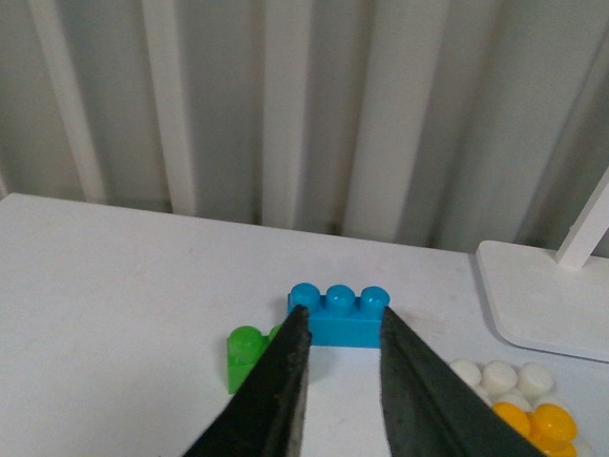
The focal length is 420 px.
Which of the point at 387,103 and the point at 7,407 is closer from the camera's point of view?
the point at 7,407

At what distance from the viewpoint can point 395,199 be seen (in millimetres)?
561

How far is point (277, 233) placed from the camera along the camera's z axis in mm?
575

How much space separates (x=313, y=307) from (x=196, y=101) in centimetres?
31.2

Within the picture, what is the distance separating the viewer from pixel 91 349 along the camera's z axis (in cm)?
39.2

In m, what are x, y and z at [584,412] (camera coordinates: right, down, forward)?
(0.251, 0.165, 0.372)

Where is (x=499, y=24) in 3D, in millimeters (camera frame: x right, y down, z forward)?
(219, -230, 479)

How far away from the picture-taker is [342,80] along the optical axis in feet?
1.730

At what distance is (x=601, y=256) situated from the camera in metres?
0.567

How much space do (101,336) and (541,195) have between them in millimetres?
573

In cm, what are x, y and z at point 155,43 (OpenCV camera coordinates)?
(-17.5, -21.8, 49.6)

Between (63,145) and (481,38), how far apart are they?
589 millimetres

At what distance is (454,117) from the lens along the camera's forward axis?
1.781ft

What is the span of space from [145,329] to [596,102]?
587 mm

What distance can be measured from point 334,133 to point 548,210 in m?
0.327

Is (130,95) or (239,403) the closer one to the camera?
(239,403)

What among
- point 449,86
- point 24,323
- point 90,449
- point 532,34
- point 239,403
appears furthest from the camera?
point 449,86

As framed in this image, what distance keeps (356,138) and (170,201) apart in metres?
0.295

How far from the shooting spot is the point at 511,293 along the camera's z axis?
47.4 centimetres

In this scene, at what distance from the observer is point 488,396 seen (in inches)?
14.30

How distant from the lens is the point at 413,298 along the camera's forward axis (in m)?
0.485

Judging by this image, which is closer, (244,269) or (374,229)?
(244,269)

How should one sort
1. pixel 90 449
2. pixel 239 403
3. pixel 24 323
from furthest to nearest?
pixel 24 323, pixel 90 449, pixel 239 403
